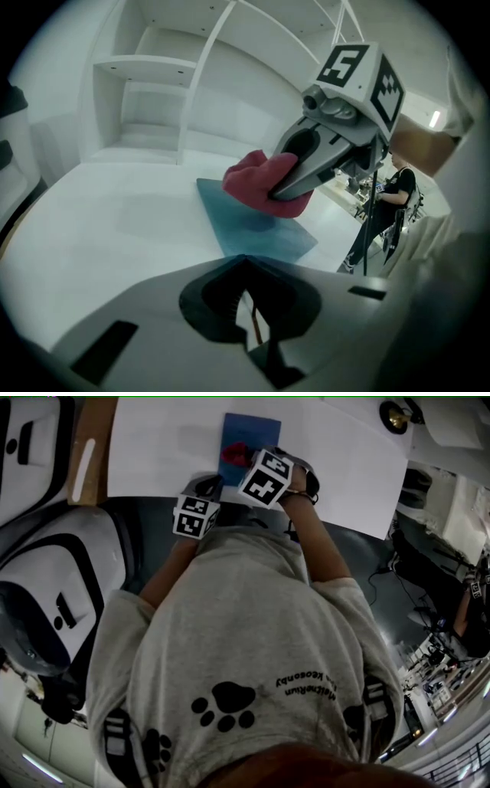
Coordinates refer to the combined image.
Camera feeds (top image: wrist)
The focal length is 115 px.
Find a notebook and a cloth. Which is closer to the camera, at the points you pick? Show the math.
Notebook: pixel (257, 226), depth ≈ 16.8 cm
Cloth: pixel (260, 182), depth ≈ 11.2 cm
Depths: 11.2 < 16.8
Answer: cloth
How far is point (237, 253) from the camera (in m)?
0.12
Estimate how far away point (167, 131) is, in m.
0.38
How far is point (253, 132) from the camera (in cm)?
57.3
